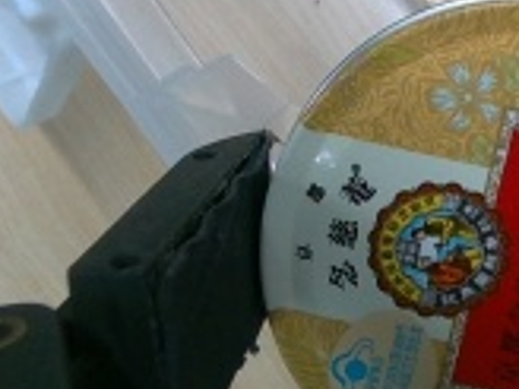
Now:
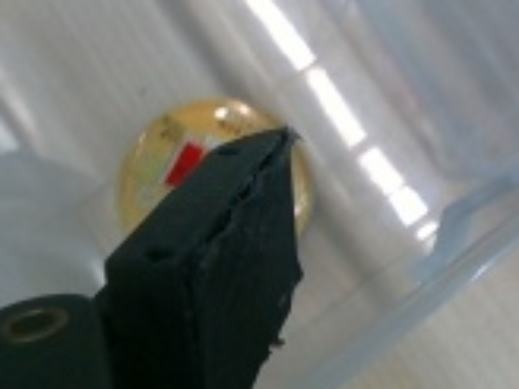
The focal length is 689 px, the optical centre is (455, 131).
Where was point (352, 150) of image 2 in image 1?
out of view
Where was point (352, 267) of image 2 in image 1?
out of view
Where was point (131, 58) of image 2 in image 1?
out of view
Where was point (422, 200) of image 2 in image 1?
out of view
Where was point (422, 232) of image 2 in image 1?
out of view
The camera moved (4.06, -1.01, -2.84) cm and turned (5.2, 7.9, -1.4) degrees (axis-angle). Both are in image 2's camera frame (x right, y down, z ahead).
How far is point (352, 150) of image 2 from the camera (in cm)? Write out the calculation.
Same point in image 1: out of view, so can't triangulate
Depth ≈ 28.9 cm
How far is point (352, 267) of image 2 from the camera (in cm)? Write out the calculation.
Same point in image 1: out of view, so can't triangulate
Depth ≈ 28.1 cm
